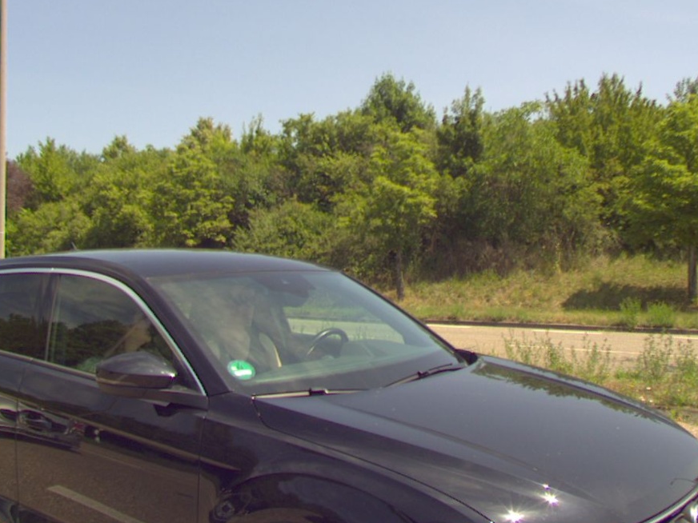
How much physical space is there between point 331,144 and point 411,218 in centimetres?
973

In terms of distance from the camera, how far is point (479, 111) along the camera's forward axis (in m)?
31.6

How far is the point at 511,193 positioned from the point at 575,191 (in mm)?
2365

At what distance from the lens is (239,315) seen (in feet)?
13.1

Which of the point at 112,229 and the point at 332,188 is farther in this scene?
the point at 112,229

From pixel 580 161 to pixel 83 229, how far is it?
25266mm

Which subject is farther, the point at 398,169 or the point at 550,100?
the point at 550,100

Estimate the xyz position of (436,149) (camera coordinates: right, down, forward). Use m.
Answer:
(3.85, -4.85, 35.87)

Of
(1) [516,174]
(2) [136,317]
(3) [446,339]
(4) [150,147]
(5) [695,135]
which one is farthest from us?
(4) [150,147]

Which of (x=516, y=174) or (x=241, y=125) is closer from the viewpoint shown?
(x=516, y=174)

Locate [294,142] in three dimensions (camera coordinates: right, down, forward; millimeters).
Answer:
(-2579, -5370, 36837)

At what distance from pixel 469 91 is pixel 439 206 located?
4.76 metres

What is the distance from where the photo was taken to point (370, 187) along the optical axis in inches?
1280

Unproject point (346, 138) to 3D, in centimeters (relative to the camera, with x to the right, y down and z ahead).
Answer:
(-14, -530, 3554)

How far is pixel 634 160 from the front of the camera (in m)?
31.5

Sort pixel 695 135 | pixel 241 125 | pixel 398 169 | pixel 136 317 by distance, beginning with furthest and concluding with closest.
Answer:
pixel 241 125
pixel 398 169
pixel 695 135
pixel 136 317

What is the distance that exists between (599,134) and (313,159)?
39.9 ft

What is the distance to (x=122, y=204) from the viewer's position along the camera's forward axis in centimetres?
3732

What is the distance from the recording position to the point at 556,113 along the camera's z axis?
33530mm

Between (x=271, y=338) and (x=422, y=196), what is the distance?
81.4 feet

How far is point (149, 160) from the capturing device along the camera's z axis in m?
43.5

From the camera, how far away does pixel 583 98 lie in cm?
3412

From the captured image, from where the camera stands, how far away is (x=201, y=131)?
53591mm
